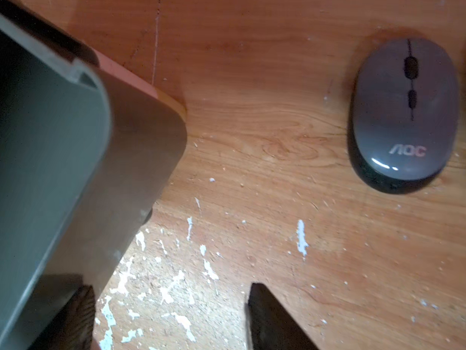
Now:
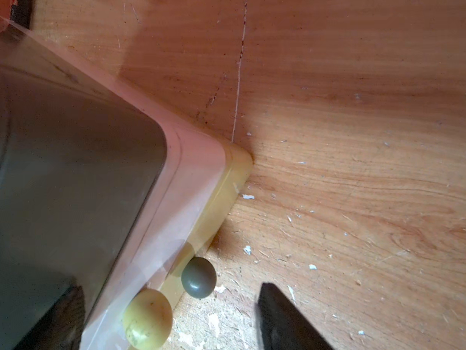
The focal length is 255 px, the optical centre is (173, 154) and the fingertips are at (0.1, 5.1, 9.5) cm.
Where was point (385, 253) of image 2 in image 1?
[259, 160]
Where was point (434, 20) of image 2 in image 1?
out of view
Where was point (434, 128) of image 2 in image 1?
[288, 65]
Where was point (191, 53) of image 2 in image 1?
[117, 10]
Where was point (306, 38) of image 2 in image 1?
out of view
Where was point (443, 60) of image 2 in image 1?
[294, 14]
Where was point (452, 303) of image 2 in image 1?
[297, 188]
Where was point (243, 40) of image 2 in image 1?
out of view
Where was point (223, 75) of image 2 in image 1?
[144, 29]
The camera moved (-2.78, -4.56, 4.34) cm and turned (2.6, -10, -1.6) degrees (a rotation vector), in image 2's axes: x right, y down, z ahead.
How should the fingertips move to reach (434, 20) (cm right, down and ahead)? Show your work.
Match in image 1: out of view, so can't triangulate
Estimated depth ≈ 17.1 cm
Right of the camera ≈ 17.6 cm
Down from the camera ≈ -8.4 cm
Offset = (right, down, depth) - fingertips = (17.6, -8.4, 17.1) - (0.1, 5.1, 9.5) = (17.5, -13.5, 7.6) cm
Between the fingers? no
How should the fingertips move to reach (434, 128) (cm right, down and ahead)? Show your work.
Match in image 1: (288, 65)
Lens distortion: small
With the camera's turn undone = (288, 65) rotated by (-2.6, 10, 1.6) degrees = (347, 74)
Disparity in x = 347 - 434 = -87 px
Pixels from centre = 347 - 173 = 174 px
Depth = (focal length · move right - pixels from centre · move ahead) / disparity = (255 · (-2.78) - 174 · 4.34) / (-87) = (-708.9 - 755.16) / (-87) = -1464.06 / (-87) = 16.8 cm
Right of the camera ≈ 17.3 cm
Down from the camera ≈ -1.6 cm
Offset = (right, down, depth) - fingertips = (17.3, -1.6, 16.8) - (0.1, 5.1, 9.5) = (17.2, -6.7, 7.3) cm
Between the fingers? no
